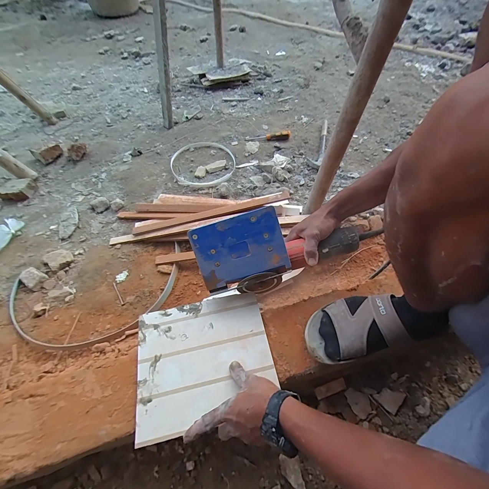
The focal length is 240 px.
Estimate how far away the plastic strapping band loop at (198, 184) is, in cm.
100.3
